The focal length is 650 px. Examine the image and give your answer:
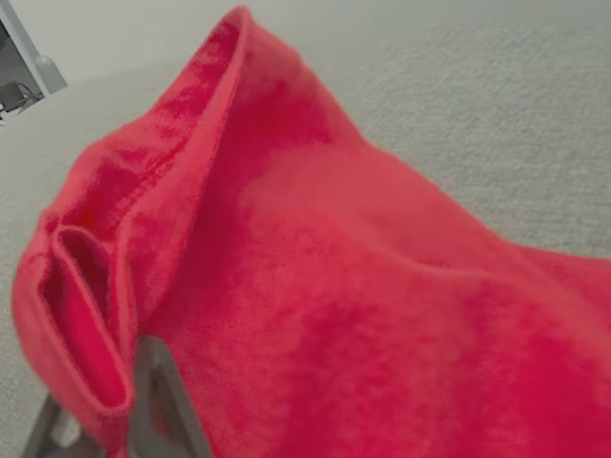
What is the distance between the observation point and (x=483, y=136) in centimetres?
27.9

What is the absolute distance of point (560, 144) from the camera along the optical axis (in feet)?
0.85

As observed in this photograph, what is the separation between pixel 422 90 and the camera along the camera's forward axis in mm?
328

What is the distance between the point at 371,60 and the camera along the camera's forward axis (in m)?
0.38

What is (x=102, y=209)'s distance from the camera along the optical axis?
10.9cm

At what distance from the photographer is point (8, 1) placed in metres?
1.01

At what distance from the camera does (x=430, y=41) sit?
372 millimetres

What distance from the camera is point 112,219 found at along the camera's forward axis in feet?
0.36

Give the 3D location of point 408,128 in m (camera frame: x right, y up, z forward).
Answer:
(0.039, 0.041, 0.301)

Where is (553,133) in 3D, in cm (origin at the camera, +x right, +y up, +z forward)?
(8.2, 3.2, 26.8)

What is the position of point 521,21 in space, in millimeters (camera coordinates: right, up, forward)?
(95, 96, 357)

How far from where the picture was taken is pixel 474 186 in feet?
0.83
